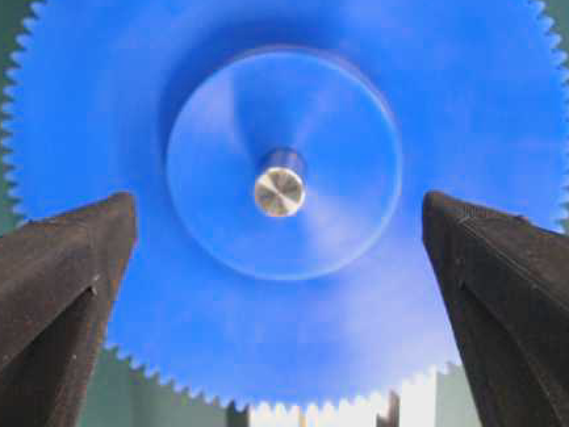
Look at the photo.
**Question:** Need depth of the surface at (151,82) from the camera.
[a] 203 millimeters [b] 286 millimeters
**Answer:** [a] 203 millimeters

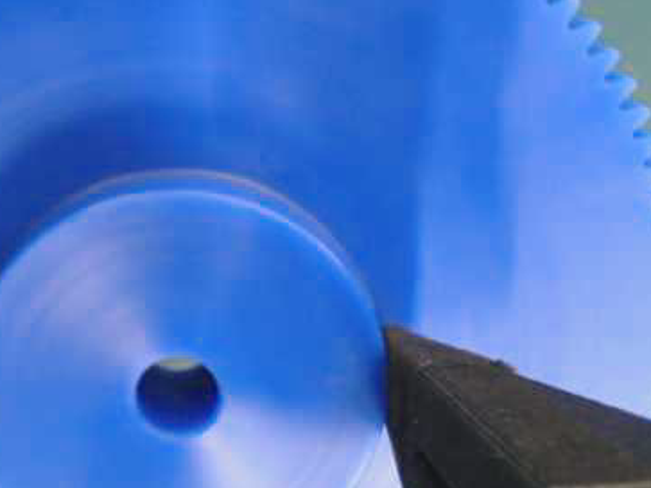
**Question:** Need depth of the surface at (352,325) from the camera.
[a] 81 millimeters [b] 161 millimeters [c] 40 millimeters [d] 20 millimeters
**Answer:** [b] 161 millimeters

